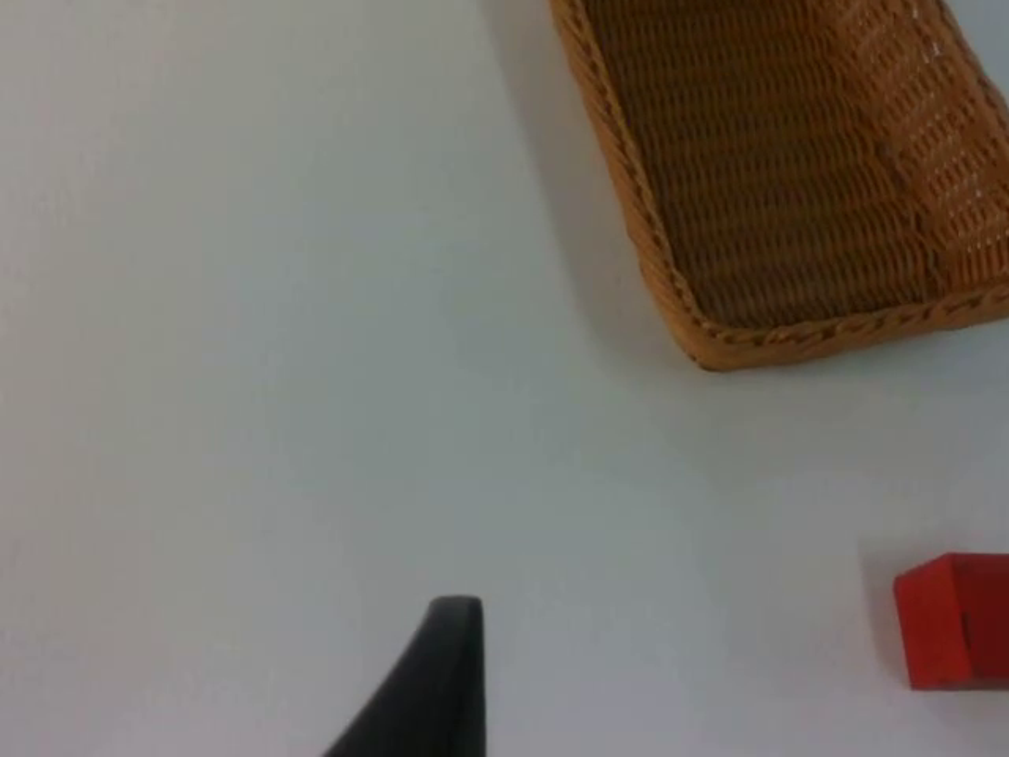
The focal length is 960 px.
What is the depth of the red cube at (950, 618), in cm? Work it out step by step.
Real size ≈ 5.2 cm
Endpoints: (950, 554), (950, 688)
Apparent size = 688 - 554 = 134 px
Depth = focal length × real size / apparent size = 960 × 5.2 / 134 = 37.3 cm
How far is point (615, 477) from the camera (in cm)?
43.4
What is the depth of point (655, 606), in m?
0.413
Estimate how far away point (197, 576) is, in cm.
39.7
